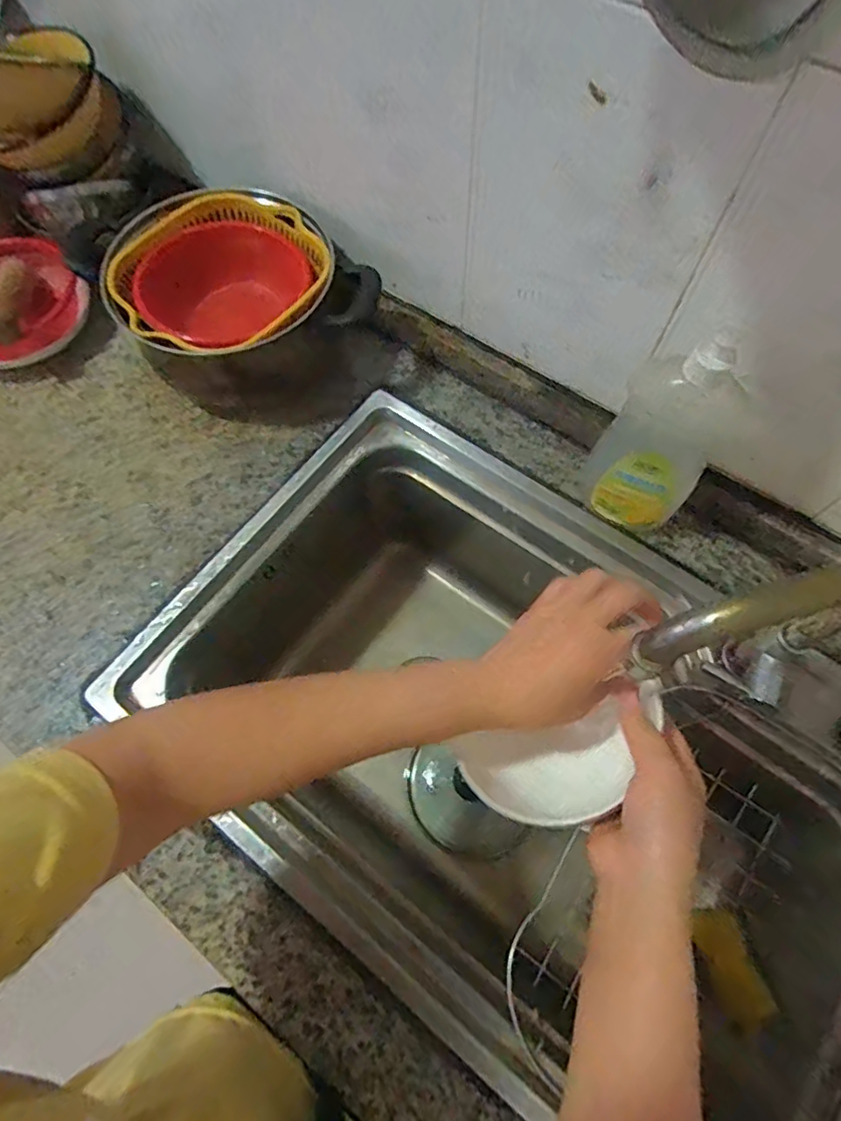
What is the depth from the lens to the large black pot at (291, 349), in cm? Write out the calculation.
Edges: (132, 218), (336, 374)
True size across the view ≈ 29.1 cm
Size in the image = √((336 - 132)² + (374 - 218)²) = 257 px
Focal length ≈ 550 px
Distance from the camera = focal length × true size / size in the image = 550 × 29.1 / 257 = 62.3 cm
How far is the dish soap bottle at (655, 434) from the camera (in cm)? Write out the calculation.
Edges: (728, 336), (605, 520)
True size across the view ≈ 19.1 cm
Size in the image = √((728 - 605)² + (520 - 336)²) = 221 px
Distance from the camera = focal length × true size / size in the image = 550 × 19.1 / 221 = 47.5 cm
